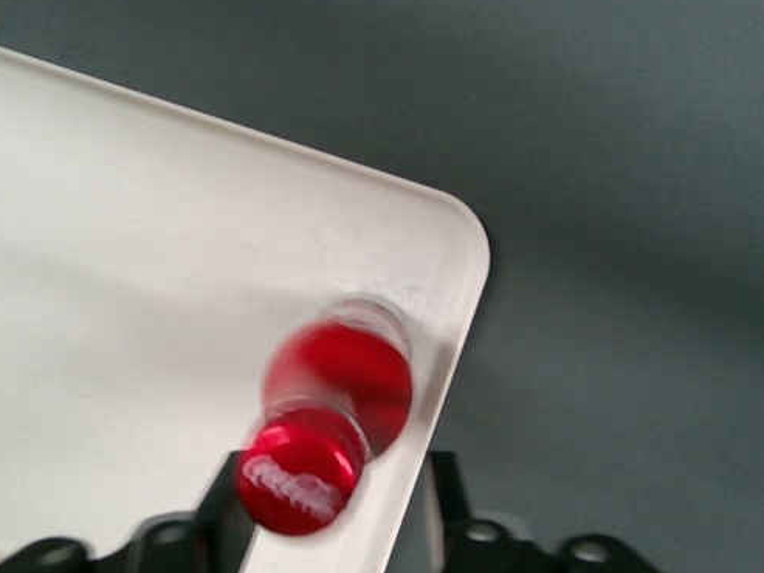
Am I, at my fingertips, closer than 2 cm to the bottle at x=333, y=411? no
